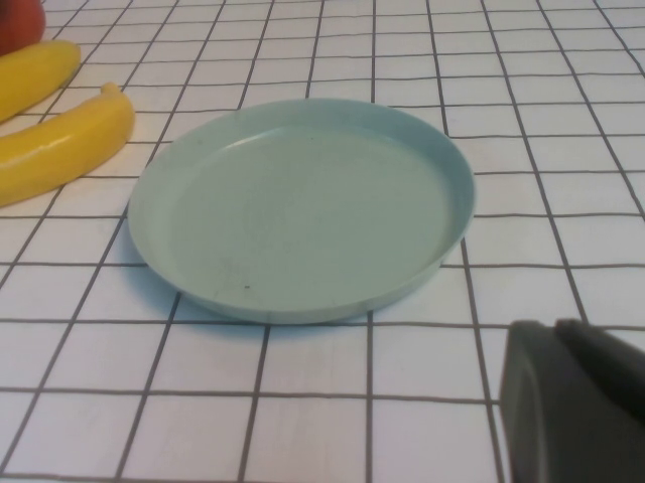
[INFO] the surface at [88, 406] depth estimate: 11 inches
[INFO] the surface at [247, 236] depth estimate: 14 inches
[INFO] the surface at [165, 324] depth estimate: 12 inches
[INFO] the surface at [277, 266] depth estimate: 13 inches
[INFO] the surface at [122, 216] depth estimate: 15 inches
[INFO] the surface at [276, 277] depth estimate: 13 inches
